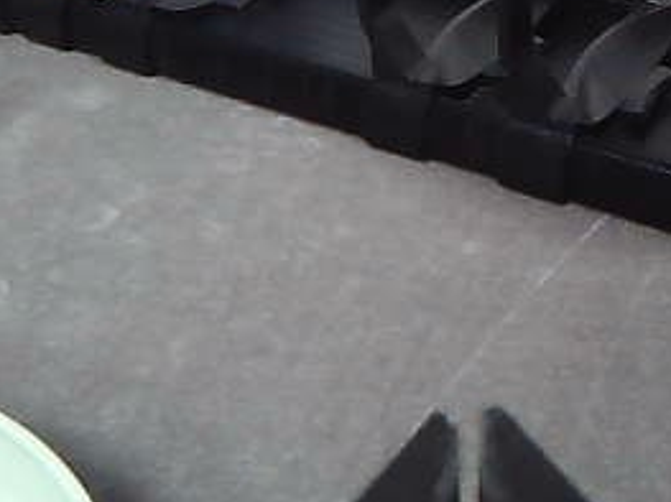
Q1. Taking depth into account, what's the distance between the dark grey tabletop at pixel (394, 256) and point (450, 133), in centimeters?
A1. 5.3 cm.

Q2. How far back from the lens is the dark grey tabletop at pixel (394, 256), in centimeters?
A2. 34.5 cm.

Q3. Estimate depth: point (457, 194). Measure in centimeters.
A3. 36.9 cm.

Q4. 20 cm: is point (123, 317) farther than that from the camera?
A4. Yes.

